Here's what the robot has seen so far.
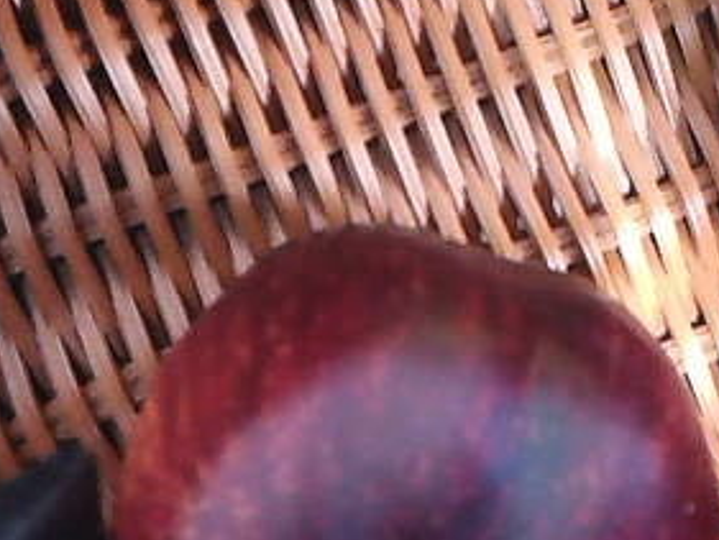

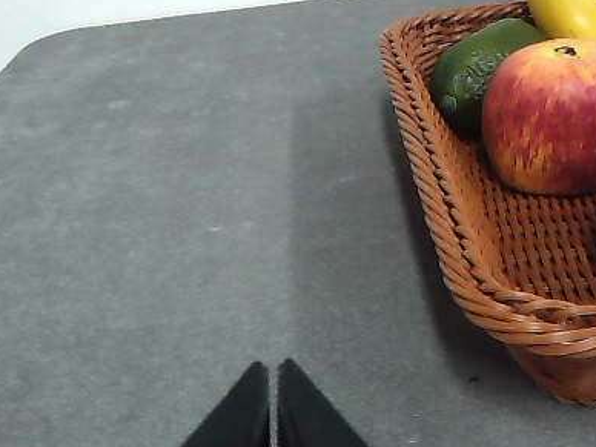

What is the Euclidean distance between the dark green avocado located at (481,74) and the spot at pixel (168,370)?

Around 22.3 centimeters

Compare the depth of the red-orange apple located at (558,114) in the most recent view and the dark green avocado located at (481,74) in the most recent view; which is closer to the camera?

The red-orange apple

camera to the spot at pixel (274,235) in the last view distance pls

Around 36.3 centimeters

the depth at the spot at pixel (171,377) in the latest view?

Around 28.7 centimeters

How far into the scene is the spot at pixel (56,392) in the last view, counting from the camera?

Around 28.7 centimeters

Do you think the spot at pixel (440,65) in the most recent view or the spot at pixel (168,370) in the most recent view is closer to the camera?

The spot at pixel (168,370) in the most recent view

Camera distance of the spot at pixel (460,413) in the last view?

Around 25.7 centimeters

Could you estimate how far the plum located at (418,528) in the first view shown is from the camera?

Around 9.5 centimeters

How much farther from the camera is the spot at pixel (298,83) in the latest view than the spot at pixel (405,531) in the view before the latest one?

43.5 centimeters

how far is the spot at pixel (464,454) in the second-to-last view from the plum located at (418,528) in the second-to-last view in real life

Around 0.7 centimeters

